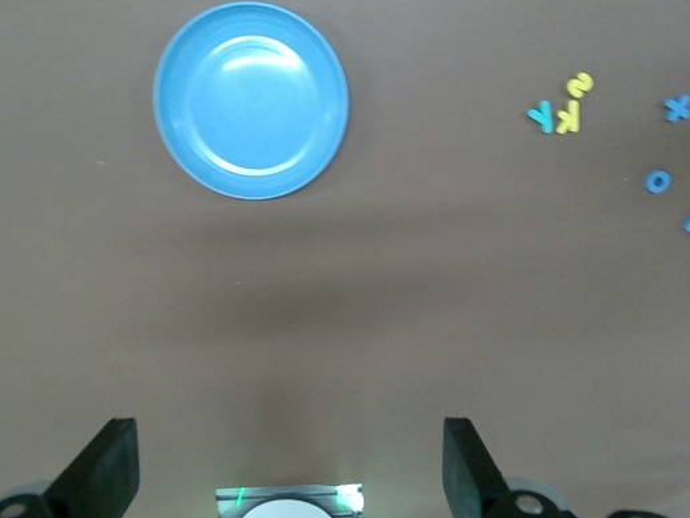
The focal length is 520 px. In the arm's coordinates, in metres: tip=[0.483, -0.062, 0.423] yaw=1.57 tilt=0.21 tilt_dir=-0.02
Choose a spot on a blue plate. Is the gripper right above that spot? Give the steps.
Blue plate: pixel (250, 87)
Where the gripper would land: (315, 178)
Offset right in the picture ~ -0.066 m
Offset up in the picture ~ 0.096 m
Picture right, in the arm's axes = (cos(yaw), sin(yaw)) = (cos(1.57), sin(1.57)) = (0.001, 1.000)
Picture up, in the arm's axes = (-sin(yaw), cos(yaw)) = (-1.000, 0.001)
Move = offset right * picture right + offset up * picture up = -0.066 * (0.001, 1.000) + 0.096 * (-1.000, 0.001) = (-0.096, -0.066) m
New position = tip + move = (0.483, -0.062) + (-0.096, -0.066) = (0.387, -0.128) m
Length of the move = sqrt((-0.096)**2 + (-0.066)**2) = 0.116 m
Lined up (within 0.02 m)? 0.116 >= 0.02, so no
